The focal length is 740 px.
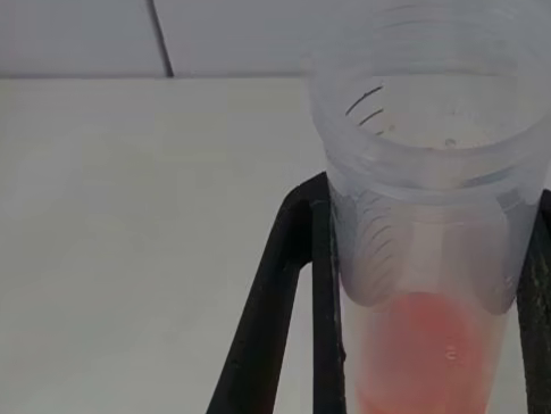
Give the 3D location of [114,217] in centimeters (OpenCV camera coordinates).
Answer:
(-7.1, 0.5, 34.3)

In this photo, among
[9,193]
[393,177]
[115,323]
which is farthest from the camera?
[9,193]

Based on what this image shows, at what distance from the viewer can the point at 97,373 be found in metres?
0.29

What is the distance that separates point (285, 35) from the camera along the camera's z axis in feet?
1.22

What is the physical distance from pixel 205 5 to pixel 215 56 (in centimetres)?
3.2

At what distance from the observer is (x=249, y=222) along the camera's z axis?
33.3 cm

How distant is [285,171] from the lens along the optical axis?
35.0cm

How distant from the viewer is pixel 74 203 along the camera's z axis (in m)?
0.35

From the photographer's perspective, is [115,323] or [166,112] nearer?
[115,323]

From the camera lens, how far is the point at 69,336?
1.005 feet

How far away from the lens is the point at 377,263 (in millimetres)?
109

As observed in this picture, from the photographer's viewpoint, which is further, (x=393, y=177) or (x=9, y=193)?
(x=9, y=193)

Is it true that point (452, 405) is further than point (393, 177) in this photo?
Yes

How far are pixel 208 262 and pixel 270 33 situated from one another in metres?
0.12

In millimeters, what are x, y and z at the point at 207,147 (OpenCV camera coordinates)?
(-32, -29, 365)

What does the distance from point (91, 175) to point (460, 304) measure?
0.28m

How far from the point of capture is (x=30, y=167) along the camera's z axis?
36.8 cm

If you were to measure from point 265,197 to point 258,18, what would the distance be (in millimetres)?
91

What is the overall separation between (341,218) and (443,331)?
0.03 metres

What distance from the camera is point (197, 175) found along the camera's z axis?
35.4cm

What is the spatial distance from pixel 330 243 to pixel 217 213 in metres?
0.23

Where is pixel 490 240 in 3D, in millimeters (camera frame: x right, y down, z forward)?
(31, 5, 101)

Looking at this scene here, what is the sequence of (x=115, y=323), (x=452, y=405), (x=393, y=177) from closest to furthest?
(x=393, y=177), (x=452, y=405), (x=115, y=323)
